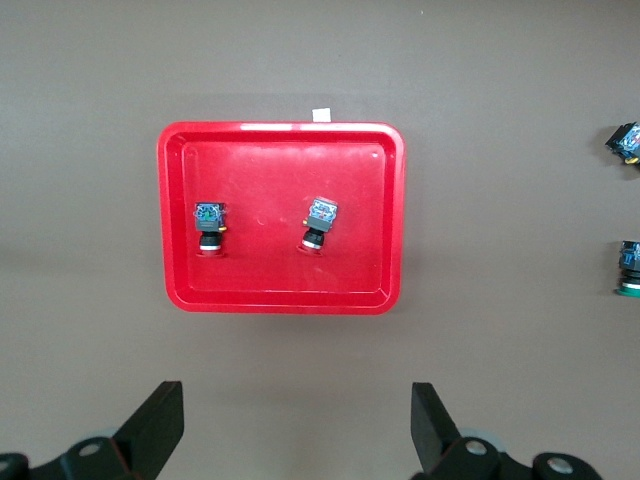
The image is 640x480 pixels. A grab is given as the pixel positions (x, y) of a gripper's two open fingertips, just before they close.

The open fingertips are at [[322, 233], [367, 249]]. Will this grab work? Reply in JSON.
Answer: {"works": false, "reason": "finger_hits_object"}

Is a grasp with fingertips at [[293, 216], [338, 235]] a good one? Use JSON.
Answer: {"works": true}

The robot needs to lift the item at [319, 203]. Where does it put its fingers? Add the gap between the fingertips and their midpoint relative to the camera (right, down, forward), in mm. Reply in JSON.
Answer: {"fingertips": [[297, 219], [335, 233]], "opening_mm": 56, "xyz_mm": [-9, -25, 546]}

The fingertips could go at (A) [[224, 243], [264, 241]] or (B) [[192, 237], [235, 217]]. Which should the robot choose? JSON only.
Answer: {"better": "B", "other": "finger_hits_object"}

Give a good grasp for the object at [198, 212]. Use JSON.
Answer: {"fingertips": [[194, 230], [234, 230]]}

